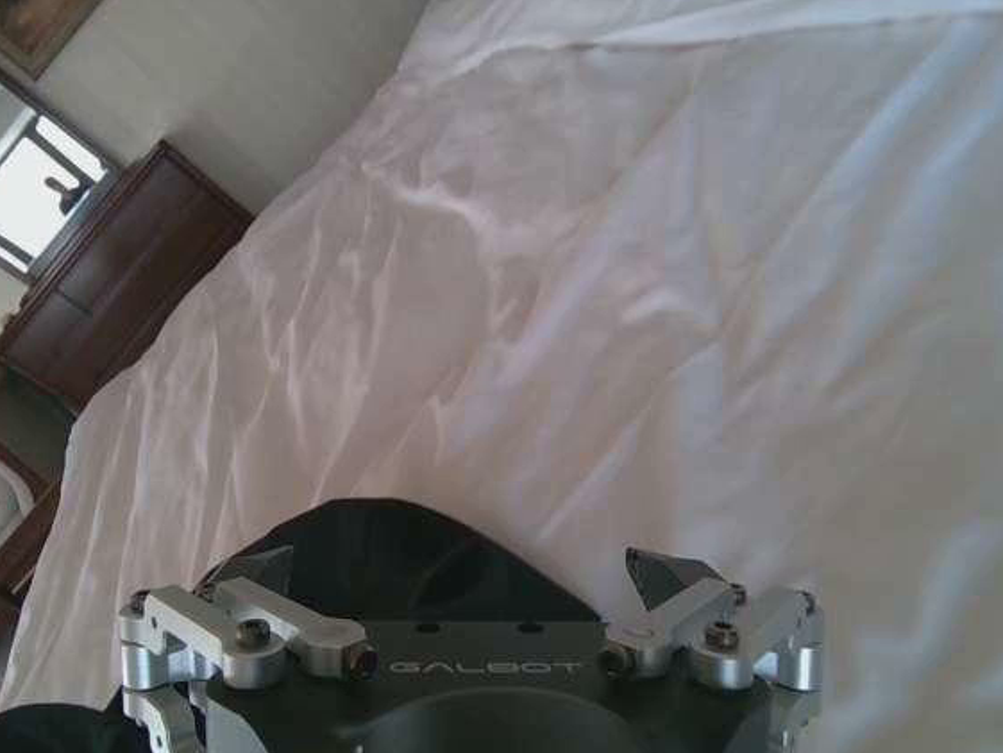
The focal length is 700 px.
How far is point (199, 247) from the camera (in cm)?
291.2
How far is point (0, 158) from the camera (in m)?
2.97
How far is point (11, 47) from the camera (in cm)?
286.0
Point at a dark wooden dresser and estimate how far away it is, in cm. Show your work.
Position in the image: (163, 224)
Endpoints: (32, 380), (204, 176)
Span in the image = sqrt((204 - 32)^2 + (380 - 176)^2) = 267 px
Real span ≈ 111.0 cm
Depth = focal length * real span / span in the image = 700 * 111.0 / 267 = 291.0 cm
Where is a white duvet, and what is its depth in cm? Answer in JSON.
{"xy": [644, 274], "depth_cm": 45.4}
